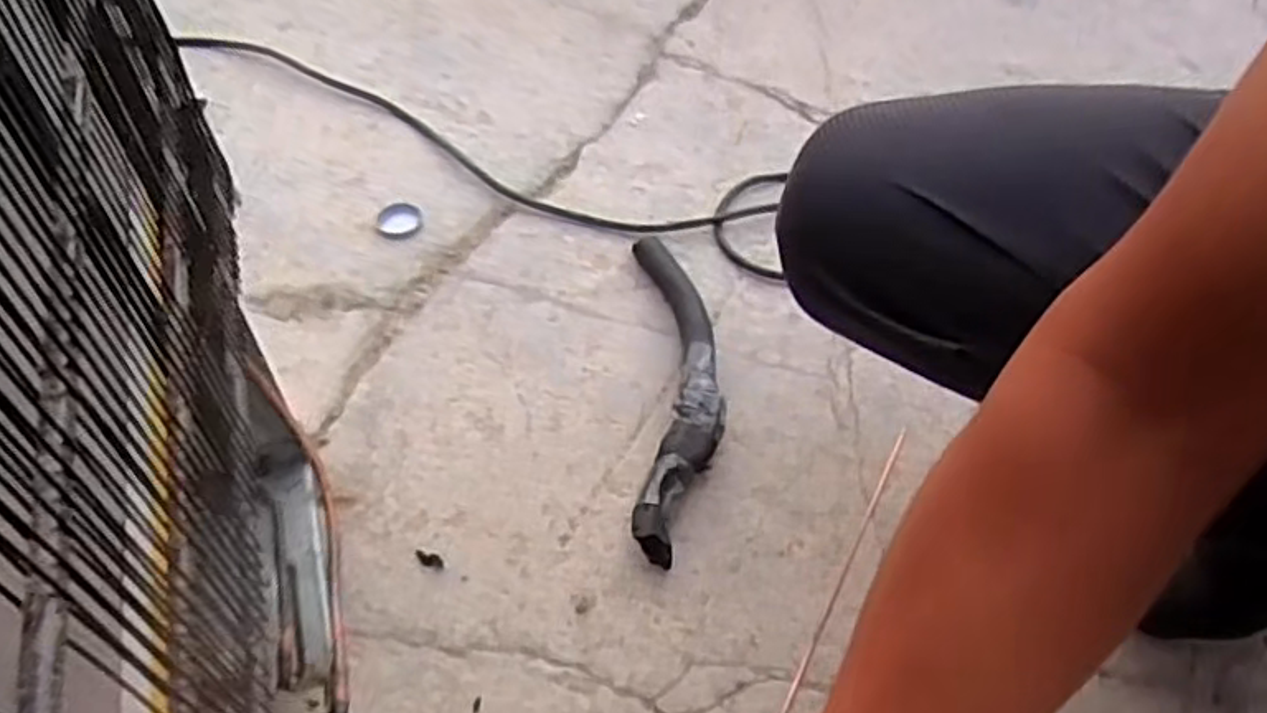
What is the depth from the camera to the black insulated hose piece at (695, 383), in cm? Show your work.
Edge pixels: (661, 239), (659, 569)
Actual span across the line of sight ≈ 25.6 cm
Span in the image = √((661 - 659)² + (569 - 239)²) = 330 px
Focal length ≈ 930 px
Depth = focal length · actual span / span in the image = 930 · 25.6 / 330 = 72.1 cm
